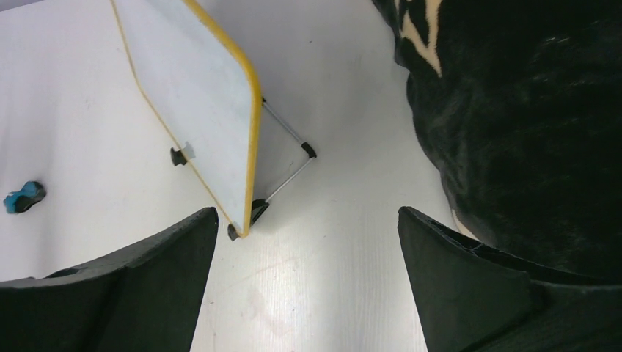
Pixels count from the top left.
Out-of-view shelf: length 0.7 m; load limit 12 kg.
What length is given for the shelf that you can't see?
The shelf's length is given as 0.7 m.

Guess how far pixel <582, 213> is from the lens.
16cm

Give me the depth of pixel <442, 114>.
24cm

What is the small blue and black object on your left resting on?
The white surface

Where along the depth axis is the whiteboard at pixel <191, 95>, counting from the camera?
34cm

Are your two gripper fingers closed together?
No, your gripper fingers are apart, with a gap between them.

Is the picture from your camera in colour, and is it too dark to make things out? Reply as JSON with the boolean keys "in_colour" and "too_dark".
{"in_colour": true, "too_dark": false}

